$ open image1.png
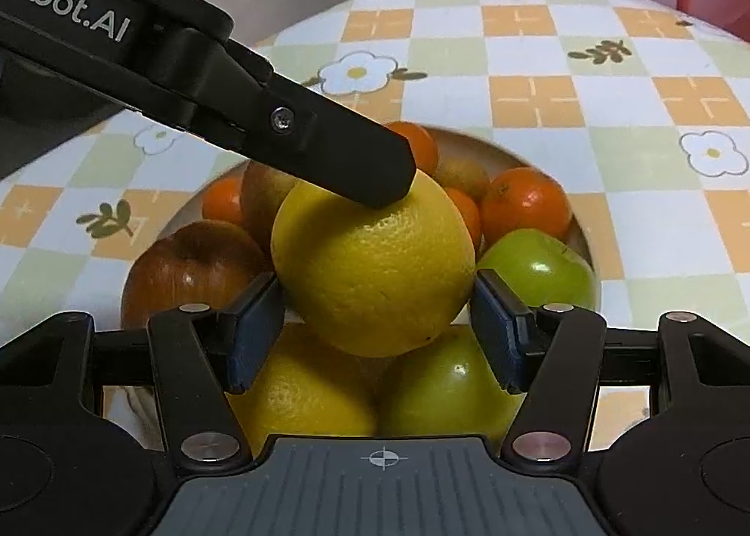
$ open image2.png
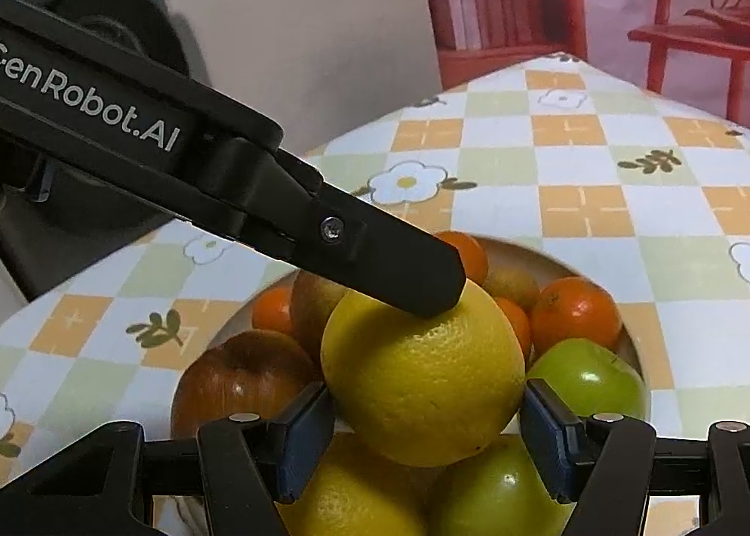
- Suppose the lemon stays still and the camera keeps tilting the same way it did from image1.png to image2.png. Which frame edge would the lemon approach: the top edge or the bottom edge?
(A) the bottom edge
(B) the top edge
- (A)
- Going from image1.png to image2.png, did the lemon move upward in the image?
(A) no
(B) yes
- (A)
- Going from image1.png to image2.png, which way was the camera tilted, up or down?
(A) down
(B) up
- (B)
